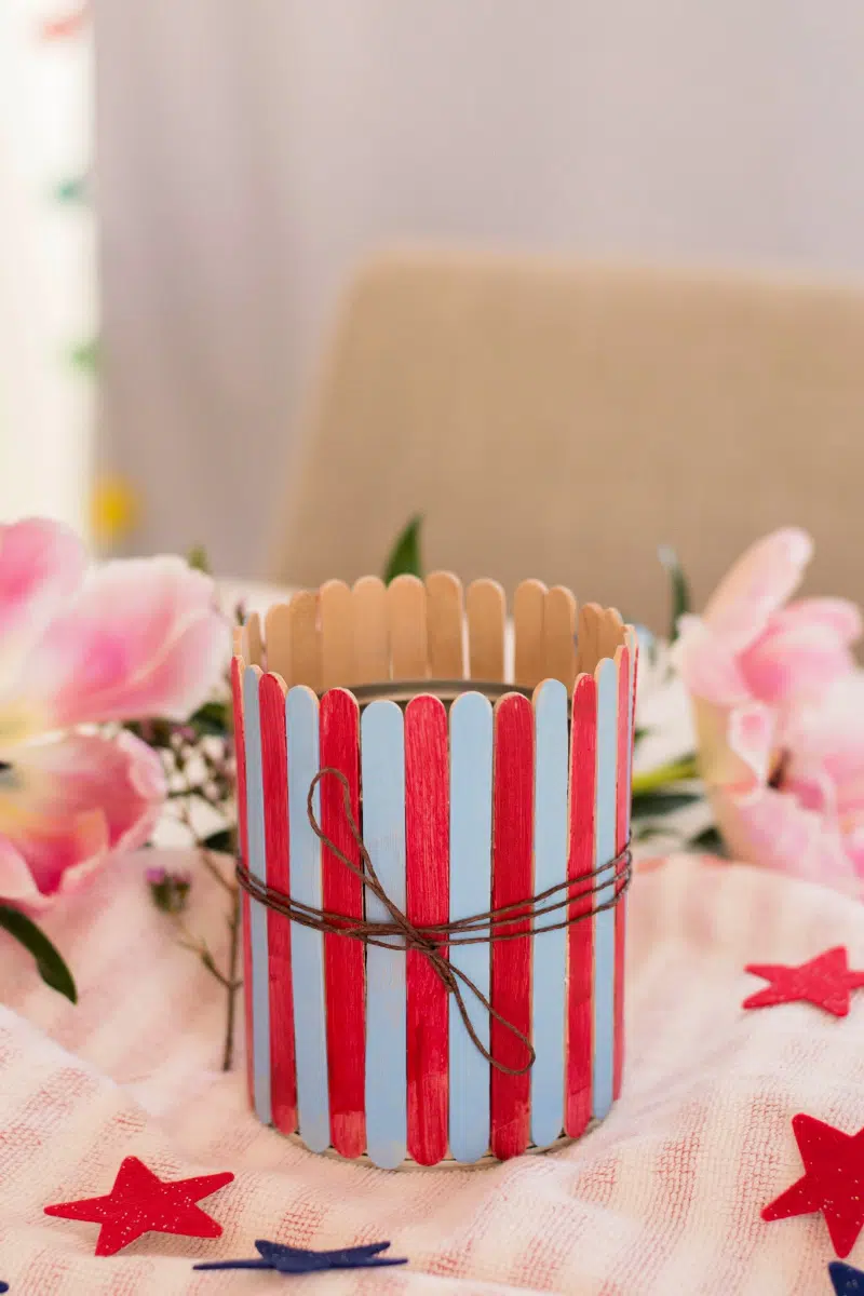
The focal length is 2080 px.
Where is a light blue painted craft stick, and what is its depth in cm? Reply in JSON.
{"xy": [466, 907], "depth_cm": 49.6}
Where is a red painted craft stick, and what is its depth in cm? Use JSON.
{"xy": [426, 914], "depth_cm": 49.5}
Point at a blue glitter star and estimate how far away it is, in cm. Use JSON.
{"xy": [309, 1259], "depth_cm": 45.2}
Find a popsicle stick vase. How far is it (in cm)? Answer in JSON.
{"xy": [444, 851], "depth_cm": 49.2}
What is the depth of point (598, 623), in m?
0.549
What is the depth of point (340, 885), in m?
0.499
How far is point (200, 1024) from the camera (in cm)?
58.6
